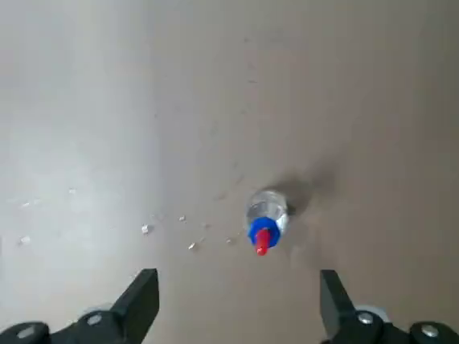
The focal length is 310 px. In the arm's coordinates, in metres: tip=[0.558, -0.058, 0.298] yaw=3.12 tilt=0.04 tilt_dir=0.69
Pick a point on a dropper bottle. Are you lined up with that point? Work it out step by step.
Dropper bottle: at (267, 213)
Going straight down, the gripper lands at: (259, 175)
Error right in the image ≈ 0.012 m
Error up in the image ≈ -0.029 m
Image right, in the arm's axes = (cos(yaw), sin(yaw)) = (cos(3.12), sin(3.12)) = (-1.000, 0.022)
Image up, in the arm's axes = (-sin(yaw), cos(yaw)) = (-0.022, -1.000)
Move = error right × image right + error up × image up = 0.012 × (-1.000, 0.022) + (-0.029) × (-0.022, -1.000) = (-0.011, 0.029) m
Target = tip + move = (0.558, -0.058) + (-0.011, 0.029) = (0.547, -0.029) m
Length of the move = √((-0.011)² + 0.029²) = 0.031 m
Lined up (within 0.02 m)? 0.031 ≥ 0.02, so no
